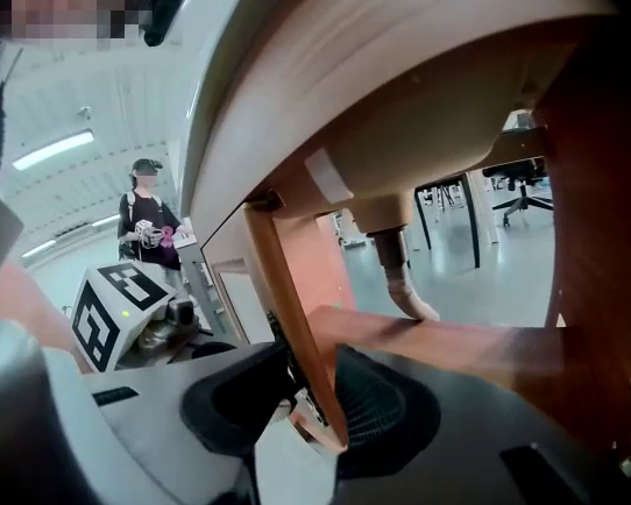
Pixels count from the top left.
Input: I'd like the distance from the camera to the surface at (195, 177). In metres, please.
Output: Maybe 0.181 metres.
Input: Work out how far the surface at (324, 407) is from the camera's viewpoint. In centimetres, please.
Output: 13.4 centimetres.
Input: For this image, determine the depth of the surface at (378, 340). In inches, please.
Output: Close to 11.5 inches.
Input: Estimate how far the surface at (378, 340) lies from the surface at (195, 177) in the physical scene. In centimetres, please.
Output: Close to 38.1 centimetres.
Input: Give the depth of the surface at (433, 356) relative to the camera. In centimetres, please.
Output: Roughly 21.1 centimetres from the viewpoint.
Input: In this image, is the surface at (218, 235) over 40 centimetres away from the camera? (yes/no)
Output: No
